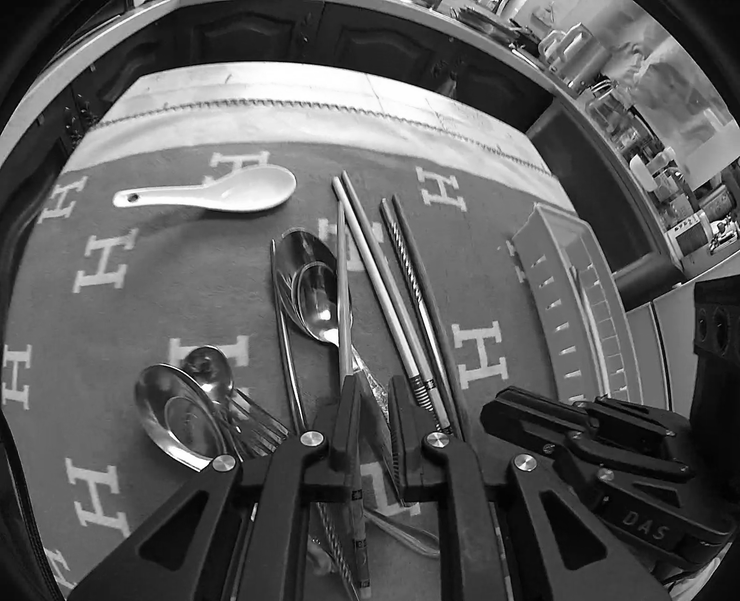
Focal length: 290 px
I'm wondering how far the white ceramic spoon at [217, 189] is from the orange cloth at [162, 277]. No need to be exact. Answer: 7 centimeters
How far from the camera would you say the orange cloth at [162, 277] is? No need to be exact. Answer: 14 centimeters
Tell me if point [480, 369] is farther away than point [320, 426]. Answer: yes
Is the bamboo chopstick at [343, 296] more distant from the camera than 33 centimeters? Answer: no
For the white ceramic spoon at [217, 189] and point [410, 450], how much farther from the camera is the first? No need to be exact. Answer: 8 centimeters
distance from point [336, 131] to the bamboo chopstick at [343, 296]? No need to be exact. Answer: 18 centimeters
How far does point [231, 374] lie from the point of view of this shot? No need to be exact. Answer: 13 centimeters
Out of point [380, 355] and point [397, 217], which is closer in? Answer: point [380, 355]
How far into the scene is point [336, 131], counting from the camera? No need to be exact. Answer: 22 centimeters
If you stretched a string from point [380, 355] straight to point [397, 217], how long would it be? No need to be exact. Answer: 10 centimeters
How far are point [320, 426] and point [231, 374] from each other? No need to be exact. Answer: 7 centimeters
